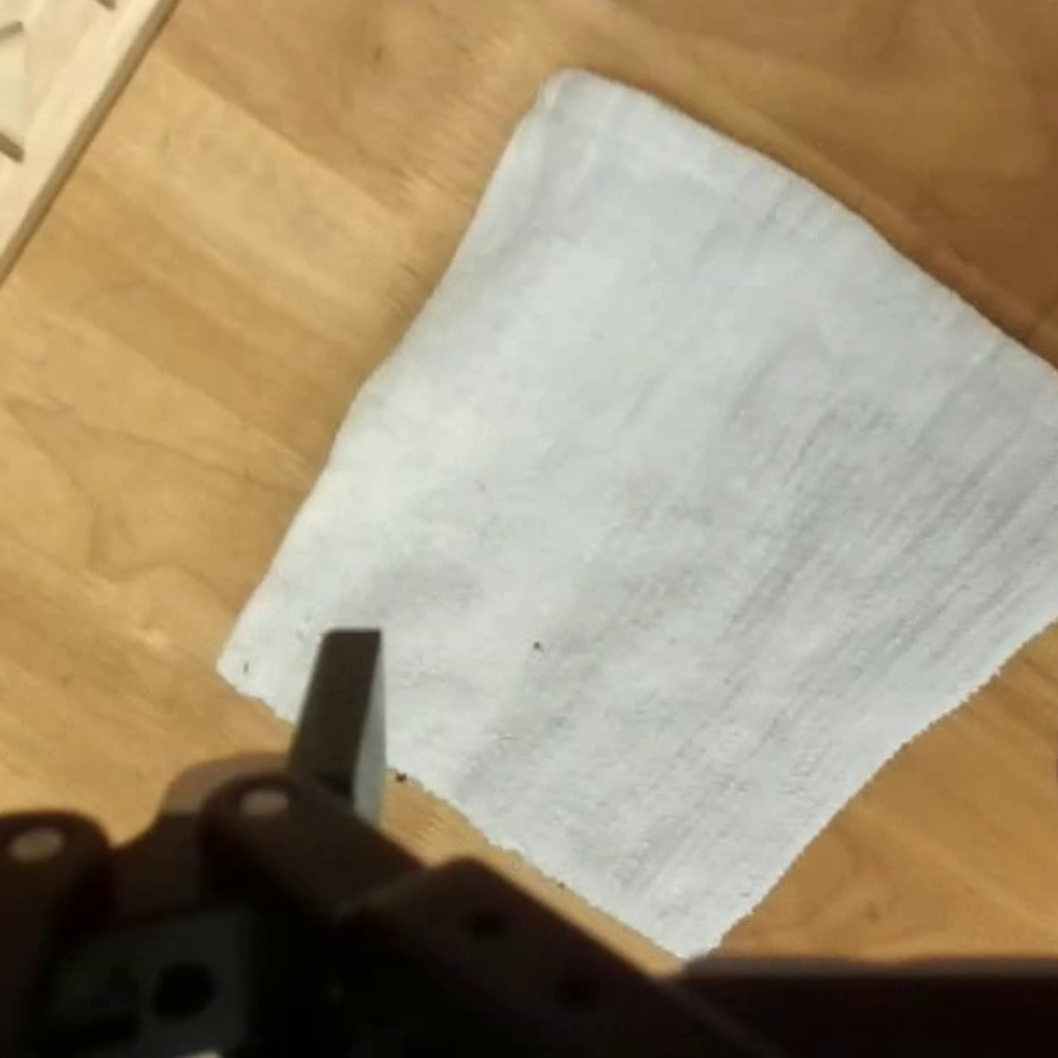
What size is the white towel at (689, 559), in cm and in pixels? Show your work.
Actual span ≈ 22.0 cm
Edges: (515, 848), (883, 241)
Span in the image = √((883 - 515)² + (848 - 241)²) = 710 px
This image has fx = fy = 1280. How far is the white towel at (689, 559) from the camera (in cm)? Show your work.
Distance = focal length · actual span / span in the image = 1280 · 22.0 / 710 = 39.7 cm
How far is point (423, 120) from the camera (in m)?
0.346
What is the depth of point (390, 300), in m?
0.366
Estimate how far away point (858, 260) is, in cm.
34.9
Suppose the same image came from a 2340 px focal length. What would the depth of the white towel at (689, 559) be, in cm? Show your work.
Distance = focal length · actual span / span in the image = 2340 · 22.0 / 710 = 72.5 cm
